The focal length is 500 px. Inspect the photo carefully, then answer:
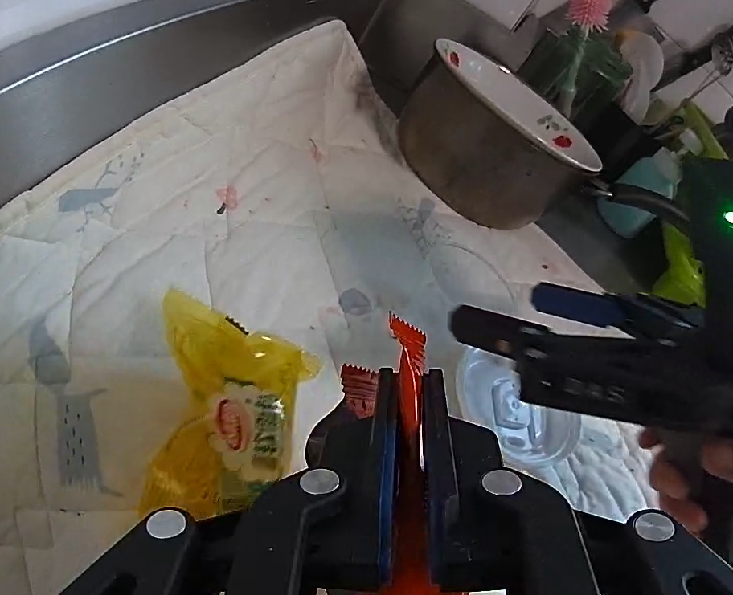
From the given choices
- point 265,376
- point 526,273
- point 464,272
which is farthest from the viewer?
point 526,273

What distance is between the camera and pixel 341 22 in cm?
40.0

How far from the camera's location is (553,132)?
45.6 cm

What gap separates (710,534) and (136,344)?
11.33 inches

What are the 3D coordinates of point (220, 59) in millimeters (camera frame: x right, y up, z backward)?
(-93, 144, -271)

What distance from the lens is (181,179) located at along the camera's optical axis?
28.2 centimetres

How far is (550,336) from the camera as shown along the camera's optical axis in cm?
19.1

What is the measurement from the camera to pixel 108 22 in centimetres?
17.8

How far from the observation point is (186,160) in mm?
284

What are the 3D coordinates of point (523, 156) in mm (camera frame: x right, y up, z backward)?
(119, 108, -355)

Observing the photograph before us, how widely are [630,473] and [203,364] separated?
0.310 m

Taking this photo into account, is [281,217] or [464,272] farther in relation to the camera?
[464,272]

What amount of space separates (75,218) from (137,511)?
5.54 inches

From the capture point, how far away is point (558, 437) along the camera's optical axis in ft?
1.015

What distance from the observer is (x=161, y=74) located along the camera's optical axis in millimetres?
226

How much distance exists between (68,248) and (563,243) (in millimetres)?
444

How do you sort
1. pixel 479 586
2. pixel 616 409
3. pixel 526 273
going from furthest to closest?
pixel 526 273
pixel 616 409
pixel 479 586

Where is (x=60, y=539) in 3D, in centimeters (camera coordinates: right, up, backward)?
(-12.8, -10.2, -15.8)

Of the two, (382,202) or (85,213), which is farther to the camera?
(382,202)

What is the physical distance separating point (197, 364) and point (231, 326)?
0.024m

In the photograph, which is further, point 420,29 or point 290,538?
point 420,29

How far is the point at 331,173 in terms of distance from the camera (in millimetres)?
370

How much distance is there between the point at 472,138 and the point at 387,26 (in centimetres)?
22.6
